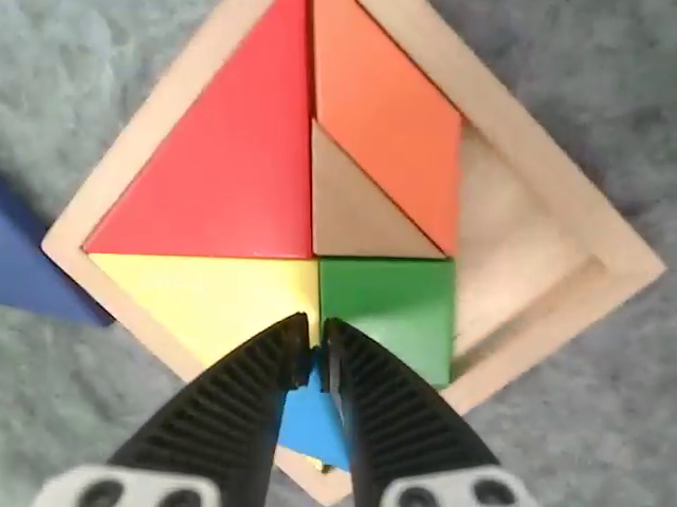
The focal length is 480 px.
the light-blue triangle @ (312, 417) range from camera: 5.1 inches
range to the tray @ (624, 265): 4.6 inches
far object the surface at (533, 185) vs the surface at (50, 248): the surface at (50, 248)
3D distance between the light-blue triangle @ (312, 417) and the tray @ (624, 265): 3.5 inches
